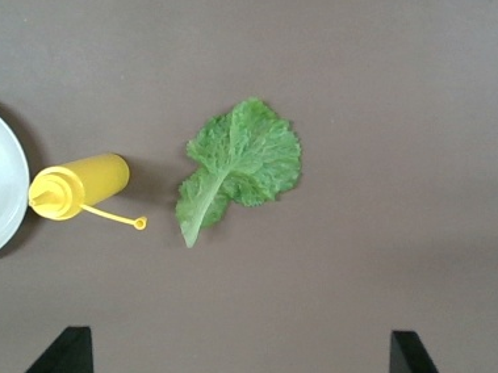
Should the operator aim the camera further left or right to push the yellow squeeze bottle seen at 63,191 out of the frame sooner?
right
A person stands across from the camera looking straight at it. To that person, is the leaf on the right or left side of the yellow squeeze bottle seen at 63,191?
left
